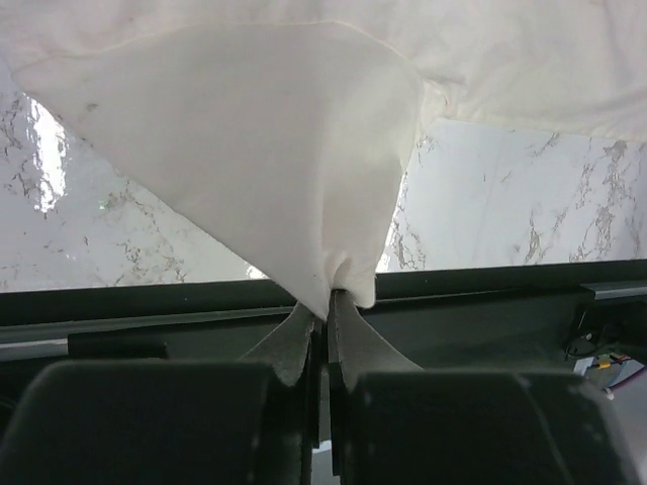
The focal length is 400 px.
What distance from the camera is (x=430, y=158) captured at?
28.0cm

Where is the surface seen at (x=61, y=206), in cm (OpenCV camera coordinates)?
(-13.4, -1.9, 19.7)

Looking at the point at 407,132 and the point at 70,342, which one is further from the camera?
the point at 407,132

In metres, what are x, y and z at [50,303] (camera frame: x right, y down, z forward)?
(-0.151, 0.032, 0.211)

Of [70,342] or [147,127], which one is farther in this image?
[70,342]

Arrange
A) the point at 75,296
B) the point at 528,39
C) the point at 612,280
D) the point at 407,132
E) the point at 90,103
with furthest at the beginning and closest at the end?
the point at 612,280 > the point at 528,39 > the point at 407,132 > the point at 75,296 > the point at 90,103

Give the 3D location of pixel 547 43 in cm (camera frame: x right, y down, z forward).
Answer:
(16.1, -14.8, 28.8)

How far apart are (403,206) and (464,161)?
0.194 feet

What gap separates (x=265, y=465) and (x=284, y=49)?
21.6cm

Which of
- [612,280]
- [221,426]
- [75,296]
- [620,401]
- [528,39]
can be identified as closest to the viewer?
[221,426]

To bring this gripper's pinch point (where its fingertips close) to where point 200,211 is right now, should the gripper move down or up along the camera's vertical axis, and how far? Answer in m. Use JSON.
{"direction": "up", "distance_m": 0.037}

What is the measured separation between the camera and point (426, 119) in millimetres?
267

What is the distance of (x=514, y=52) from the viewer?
0.913 feet

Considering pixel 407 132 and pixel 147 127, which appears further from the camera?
pixel 407 132

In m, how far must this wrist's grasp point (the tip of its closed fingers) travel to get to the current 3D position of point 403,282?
0.174

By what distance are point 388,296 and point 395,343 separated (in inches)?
1.71

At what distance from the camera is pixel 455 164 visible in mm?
292

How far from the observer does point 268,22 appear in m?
0.207

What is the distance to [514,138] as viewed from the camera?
30.7cm

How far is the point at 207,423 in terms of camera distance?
1.22 inches

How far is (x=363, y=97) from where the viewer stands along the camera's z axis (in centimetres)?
23.2

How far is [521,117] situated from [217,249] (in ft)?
0.807

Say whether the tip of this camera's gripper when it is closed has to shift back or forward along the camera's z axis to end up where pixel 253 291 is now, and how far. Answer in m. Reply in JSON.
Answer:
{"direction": "forward", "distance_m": 0.110}

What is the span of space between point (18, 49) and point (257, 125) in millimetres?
107

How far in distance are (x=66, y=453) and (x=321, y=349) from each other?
65 mm

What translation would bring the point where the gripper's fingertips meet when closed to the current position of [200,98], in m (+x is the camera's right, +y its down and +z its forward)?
(-0.065, -0.094, 0.054)

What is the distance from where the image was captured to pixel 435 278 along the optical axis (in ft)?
1.063
